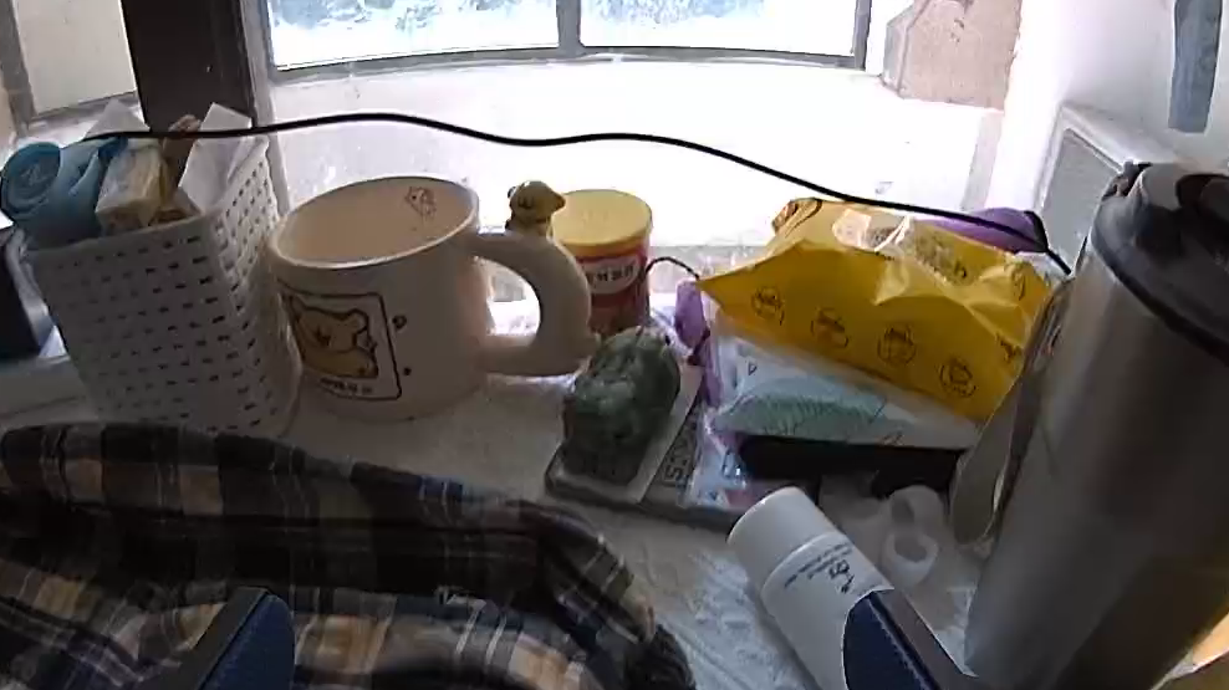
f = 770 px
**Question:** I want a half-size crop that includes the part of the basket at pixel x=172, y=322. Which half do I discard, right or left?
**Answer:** right

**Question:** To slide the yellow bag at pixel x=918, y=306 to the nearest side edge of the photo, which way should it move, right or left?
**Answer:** right

